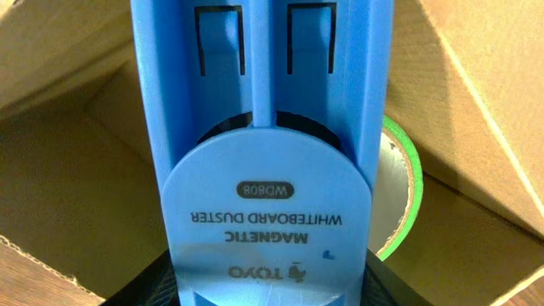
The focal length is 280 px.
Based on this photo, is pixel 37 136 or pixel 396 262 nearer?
pixel 37 136

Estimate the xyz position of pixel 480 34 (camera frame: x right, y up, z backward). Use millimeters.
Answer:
(68, 38, -88)

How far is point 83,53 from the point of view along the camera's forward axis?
0.108 m

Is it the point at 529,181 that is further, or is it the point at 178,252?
the point at 529,181

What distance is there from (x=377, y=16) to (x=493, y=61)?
0.211 feet

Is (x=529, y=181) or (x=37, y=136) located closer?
(x=529, y=181)

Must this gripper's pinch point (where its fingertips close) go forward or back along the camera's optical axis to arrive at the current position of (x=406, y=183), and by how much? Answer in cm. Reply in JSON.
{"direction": "forward", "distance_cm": 2.6}

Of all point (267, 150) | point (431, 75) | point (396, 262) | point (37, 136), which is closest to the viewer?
point (267, 150)

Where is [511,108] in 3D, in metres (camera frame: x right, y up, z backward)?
(0.084, 0.015, -0.094)

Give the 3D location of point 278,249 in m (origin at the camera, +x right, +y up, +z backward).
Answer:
(0.002, -0.024, -0.067)

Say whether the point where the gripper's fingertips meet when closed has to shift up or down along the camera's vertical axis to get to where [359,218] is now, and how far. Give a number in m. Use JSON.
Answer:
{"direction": "up", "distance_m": 0.020}

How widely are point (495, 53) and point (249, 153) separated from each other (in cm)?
9.2

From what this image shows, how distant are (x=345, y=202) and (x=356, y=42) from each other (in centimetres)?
3.6

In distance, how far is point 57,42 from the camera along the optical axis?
87 millimetres

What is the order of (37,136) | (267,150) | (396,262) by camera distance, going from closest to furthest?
1. (267,150)
2. (37,136)
3. (396,262)

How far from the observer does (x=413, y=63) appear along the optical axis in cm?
9.7

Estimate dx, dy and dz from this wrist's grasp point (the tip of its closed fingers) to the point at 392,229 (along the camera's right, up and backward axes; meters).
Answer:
(0.058, -0.002, -0.035)

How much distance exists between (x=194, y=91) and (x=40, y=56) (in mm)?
56

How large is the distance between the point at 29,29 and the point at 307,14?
0.239 feet

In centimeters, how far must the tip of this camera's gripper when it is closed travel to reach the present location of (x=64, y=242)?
7.2

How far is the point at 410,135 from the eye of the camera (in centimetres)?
15.1

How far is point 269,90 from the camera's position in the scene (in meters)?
0.060

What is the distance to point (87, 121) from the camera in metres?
0.161

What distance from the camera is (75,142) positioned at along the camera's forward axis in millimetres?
137

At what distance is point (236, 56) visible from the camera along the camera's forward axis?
7.0 cm

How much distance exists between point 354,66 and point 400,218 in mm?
91

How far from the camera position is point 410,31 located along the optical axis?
8.6 centimetres
